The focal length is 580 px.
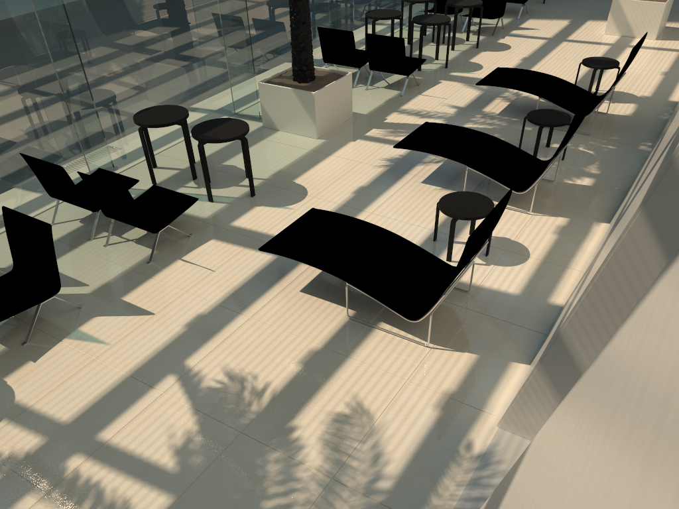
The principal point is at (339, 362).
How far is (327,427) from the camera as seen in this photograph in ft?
14.4

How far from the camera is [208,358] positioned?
501cm

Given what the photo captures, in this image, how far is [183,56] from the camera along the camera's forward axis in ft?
26.2

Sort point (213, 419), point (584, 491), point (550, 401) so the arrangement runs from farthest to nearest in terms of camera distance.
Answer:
1. point (213, 419)
2. point (550, 401)
3. point (584, 491)

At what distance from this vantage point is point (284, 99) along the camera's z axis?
830cm

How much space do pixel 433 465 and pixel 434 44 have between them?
10.6 metres

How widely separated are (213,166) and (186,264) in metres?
2.37

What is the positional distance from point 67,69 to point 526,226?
5408 mm

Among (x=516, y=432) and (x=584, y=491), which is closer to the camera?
(x=584, y=491)

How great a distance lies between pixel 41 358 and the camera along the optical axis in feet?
16.7

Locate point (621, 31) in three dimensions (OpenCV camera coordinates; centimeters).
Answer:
(575, -674, 1178)

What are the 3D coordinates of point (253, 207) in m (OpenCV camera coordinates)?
(-1.03, -1.86, 6.97)

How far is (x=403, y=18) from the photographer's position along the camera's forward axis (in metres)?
12.5

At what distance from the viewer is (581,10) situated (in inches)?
530

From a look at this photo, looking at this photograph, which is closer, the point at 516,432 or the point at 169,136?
the point at 516,432

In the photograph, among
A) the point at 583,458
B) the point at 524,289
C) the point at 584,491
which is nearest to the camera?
the point at 584,491

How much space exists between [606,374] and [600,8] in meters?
16.2

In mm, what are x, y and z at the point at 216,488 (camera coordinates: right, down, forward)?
(-856, 878, 4024)

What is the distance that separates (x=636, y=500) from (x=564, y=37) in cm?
1400

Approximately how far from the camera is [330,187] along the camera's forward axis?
730 centimetres

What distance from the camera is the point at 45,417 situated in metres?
4.55

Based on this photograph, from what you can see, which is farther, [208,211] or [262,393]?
[208,211]

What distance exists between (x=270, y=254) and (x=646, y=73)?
8.22m
